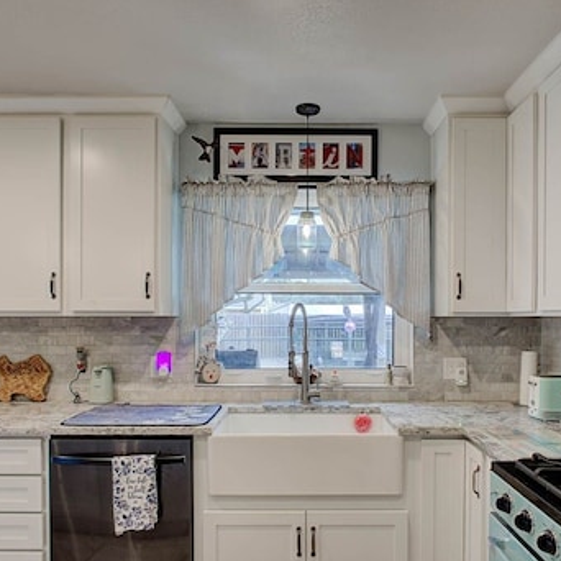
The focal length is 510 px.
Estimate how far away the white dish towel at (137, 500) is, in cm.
215.0
